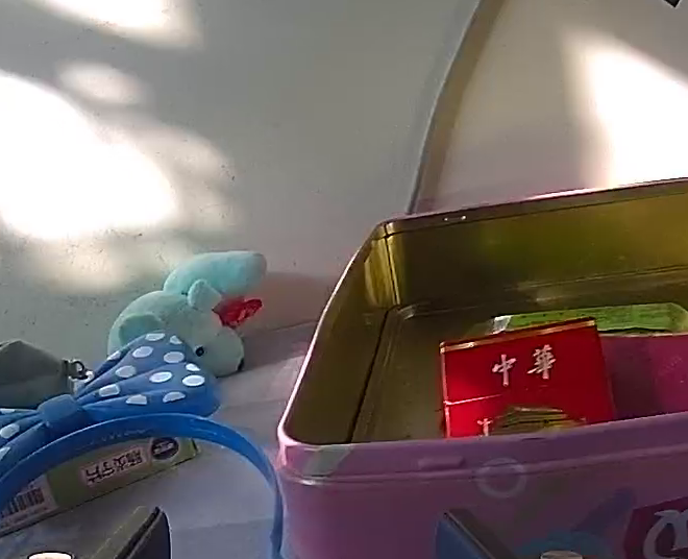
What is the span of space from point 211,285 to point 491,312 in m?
0.176

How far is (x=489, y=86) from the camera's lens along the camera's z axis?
506 mm

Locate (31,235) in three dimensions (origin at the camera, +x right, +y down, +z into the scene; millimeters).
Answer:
(-225, -34, 527)

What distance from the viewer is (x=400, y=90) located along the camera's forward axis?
1.661ft

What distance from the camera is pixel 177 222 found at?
528 mm

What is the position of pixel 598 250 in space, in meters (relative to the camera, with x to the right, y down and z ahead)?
(0.165, -0.020, 0.483)

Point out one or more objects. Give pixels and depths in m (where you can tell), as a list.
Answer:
- magenta packet (679, 371): 0.260 m
- green packet (642, 318)
- red cigarette pack (527, 382): 0.250 m

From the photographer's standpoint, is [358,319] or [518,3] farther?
[518,3]

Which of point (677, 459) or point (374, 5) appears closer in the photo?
point (677, 459)

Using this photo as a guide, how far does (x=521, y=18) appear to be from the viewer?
49.3 cm

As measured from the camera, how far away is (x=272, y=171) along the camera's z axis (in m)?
0.520

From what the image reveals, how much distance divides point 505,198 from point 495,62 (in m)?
0.095

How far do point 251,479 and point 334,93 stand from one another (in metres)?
0.273

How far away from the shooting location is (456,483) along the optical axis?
0.654 feet

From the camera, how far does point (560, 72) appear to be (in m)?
0.505

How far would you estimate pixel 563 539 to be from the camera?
0.200m

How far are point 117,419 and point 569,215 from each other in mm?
302

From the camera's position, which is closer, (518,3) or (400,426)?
(400,426)
